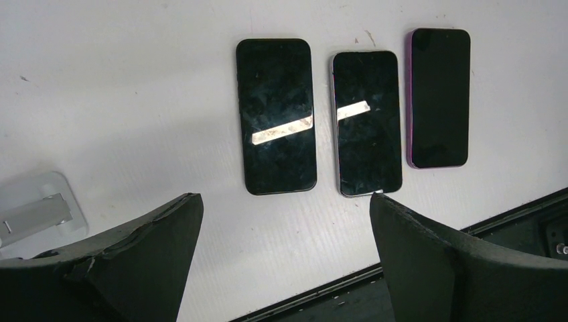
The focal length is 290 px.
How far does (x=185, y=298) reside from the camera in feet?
0.925

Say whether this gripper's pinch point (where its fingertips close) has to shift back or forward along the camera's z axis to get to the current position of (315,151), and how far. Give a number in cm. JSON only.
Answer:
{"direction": "forward", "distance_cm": 14.3}

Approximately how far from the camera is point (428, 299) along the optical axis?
87mm

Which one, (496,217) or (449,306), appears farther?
(496,217)

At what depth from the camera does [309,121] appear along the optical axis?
290 millimetres

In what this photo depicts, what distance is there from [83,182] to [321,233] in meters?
0.230

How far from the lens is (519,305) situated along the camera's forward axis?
5.4 centimetres

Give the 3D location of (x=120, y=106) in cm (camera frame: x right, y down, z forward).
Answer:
(-15.3, -5.2, 26.2)

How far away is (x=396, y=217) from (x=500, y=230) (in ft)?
1.044

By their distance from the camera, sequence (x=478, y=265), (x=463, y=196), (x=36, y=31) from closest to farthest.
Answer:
(x=478, y=265) < (x=36, y=31) < (x=463, y=196)

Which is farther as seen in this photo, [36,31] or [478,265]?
[36,31]

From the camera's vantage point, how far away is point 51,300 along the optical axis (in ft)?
0.186

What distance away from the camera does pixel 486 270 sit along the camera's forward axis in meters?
0.061

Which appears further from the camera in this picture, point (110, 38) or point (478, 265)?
point (110, 38)

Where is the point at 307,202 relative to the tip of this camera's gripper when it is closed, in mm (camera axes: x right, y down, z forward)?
(21, 21, 148)

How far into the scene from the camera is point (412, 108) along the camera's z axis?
0.305 m

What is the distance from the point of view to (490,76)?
0.327 m

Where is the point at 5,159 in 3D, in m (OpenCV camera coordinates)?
(-0.244, -0.004, 0.249)

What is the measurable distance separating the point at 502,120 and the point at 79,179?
0.448 meters

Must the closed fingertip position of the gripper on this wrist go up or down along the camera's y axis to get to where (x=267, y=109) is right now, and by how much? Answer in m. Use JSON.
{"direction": "up", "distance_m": 0.071}

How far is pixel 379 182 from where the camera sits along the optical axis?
304mm

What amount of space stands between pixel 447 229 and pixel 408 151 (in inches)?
9.16

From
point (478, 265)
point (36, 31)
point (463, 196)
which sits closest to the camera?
point (478, 265)

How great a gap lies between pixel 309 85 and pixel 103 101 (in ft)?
0.624

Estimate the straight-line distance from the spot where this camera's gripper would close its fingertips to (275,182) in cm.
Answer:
13.9

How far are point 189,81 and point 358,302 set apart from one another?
0.286 meters

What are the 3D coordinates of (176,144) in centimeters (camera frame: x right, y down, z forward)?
(-10.5, -1.8, 27.2)
